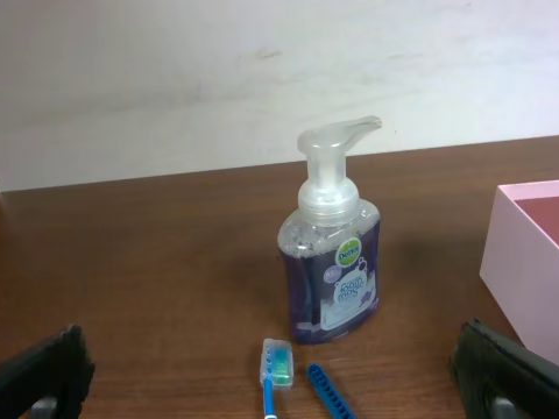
Is point (149, 263) less than 20 cm out from the lens?
[A] No
[B] Yes
=> [A] No
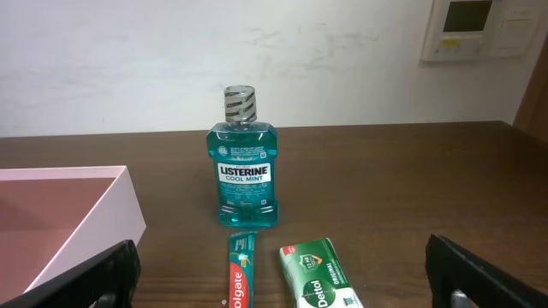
Is point (31, 72) less than 30 cm out from the lens?
[A] Yes
[B] No
=> [B] No
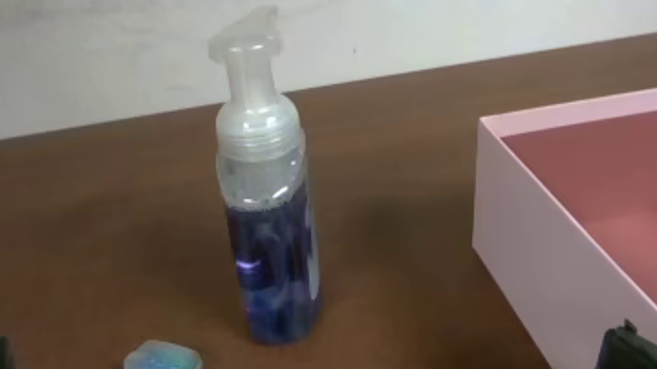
Is point (161, 218) less than 23 cm out from the lens?
[A] No
[B] Yes
=> [A] No
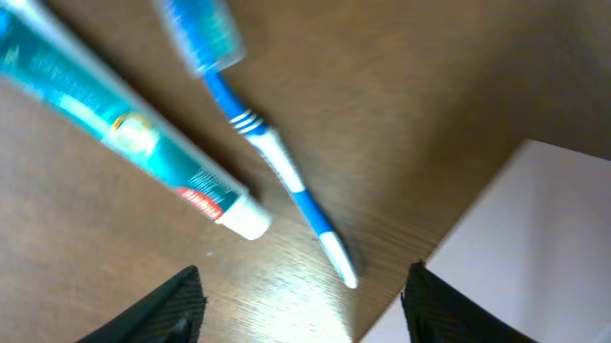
Is point (366, 182) less than 44 cm out from the lens?
[A] Yes
[B] No
=> [A] Yes
